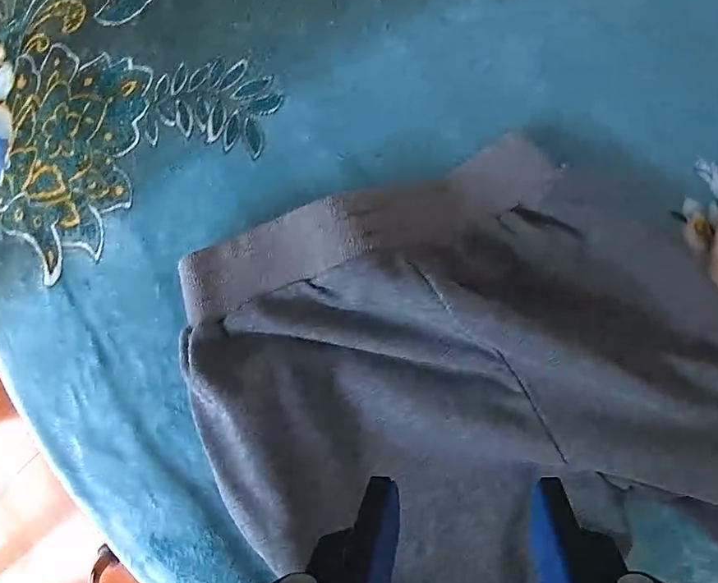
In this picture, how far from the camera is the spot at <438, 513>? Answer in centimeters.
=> approximately 27.5 cm
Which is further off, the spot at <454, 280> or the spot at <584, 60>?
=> the spot at <584, 60>
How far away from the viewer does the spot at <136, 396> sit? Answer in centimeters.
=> approximately 28.0 cm
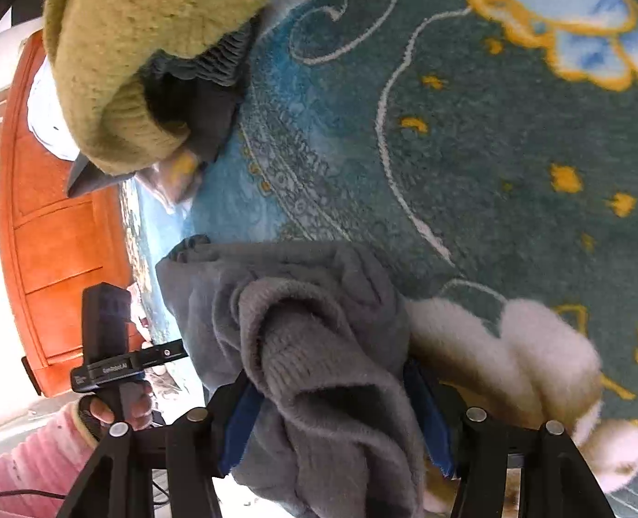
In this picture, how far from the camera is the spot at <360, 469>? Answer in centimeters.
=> approximately 7.9 cm
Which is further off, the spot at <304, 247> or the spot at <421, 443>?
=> the spot at <304, 247>
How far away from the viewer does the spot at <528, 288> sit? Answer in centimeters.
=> approximately 6.9 cm
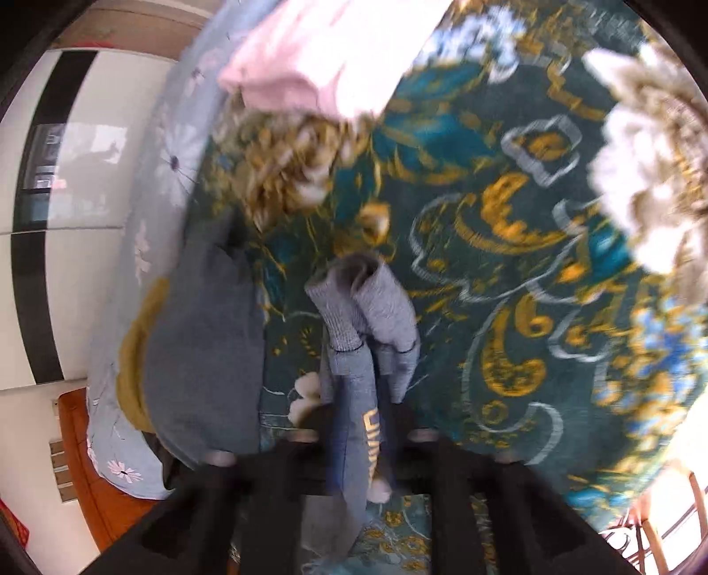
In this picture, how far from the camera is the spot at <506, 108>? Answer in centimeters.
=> approximately 13.4 cm
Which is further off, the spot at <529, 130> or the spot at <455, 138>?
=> the spot at <455, 138>
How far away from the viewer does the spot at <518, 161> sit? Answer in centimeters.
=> approximately 14.0 cm
